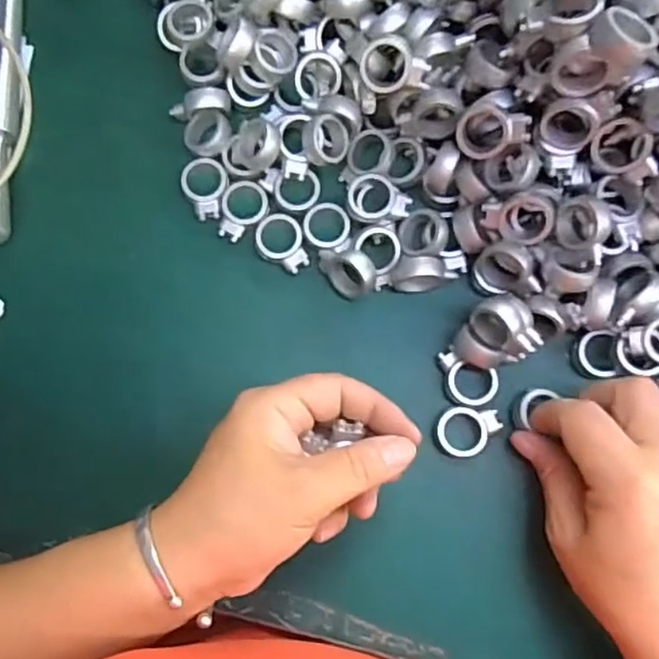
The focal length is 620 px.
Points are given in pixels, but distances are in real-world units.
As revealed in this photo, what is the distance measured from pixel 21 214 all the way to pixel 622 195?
326 mm

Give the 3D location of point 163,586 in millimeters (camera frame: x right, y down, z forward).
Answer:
(-66, 101, 235)

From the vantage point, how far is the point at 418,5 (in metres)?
0.324

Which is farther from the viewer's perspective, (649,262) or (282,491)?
(649,262)

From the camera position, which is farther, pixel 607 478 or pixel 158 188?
pixel 158 188

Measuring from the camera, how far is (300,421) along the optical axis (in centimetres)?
26.7

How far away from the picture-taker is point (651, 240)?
1.126ft

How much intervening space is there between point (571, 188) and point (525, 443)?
133mm

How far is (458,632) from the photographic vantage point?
1.053 feet

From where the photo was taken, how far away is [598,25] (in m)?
0.289

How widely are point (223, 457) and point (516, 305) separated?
0.169m

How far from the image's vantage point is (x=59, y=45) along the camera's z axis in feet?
1.209

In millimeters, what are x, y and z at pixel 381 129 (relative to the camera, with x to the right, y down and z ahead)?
(27, -108, 352)

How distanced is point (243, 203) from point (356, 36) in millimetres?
103

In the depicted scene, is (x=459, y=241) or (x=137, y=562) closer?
(x=137, y=562)

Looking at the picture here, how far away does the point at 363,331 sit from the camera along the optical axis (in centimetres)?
35.0

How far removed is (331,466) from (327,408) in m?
0.030

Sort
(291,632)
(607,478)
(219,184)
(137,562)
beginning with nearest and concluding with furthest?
(137,562) → (607,478) → (291,632) → (219,184)

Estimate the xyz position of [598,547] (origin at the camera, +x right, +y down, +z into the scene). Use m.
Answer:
(0.114, 0.094, 0.275)

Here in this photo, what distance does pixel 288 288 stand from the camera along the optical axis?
1.145ft

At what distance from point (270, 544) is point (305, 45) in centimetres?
26.5

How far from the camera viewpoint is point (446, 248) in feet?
1.135

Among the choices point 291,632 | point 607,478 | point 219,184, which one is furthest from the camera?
point 219,184
